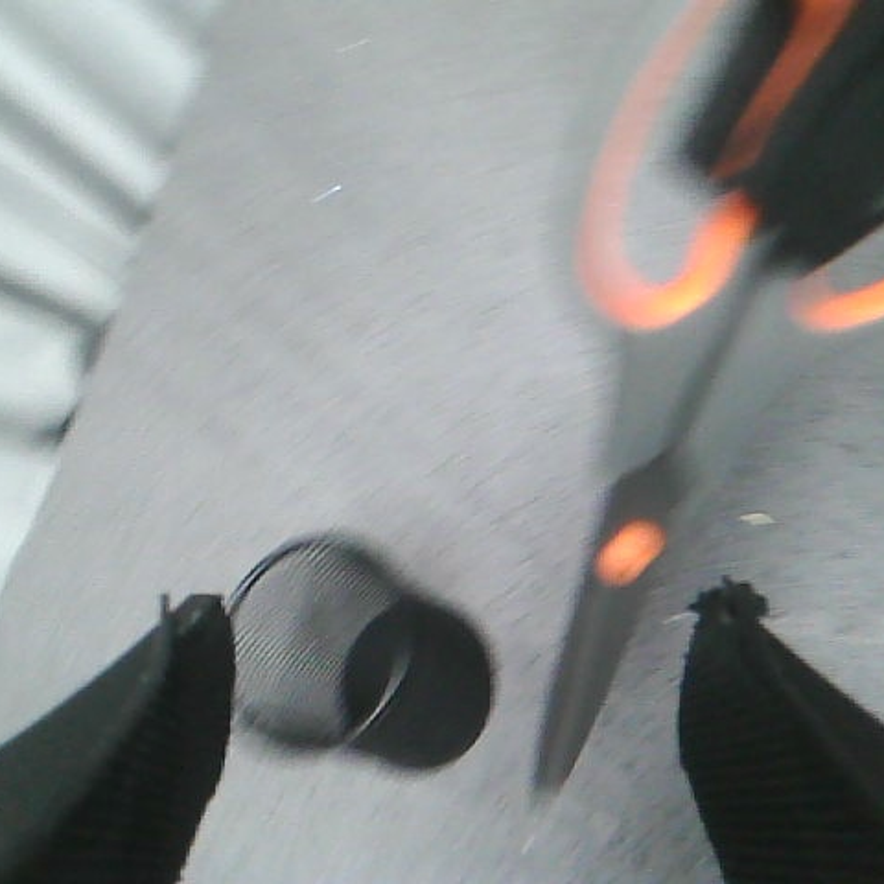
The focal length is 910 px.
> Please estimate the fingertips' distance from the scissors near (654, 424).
98 mm
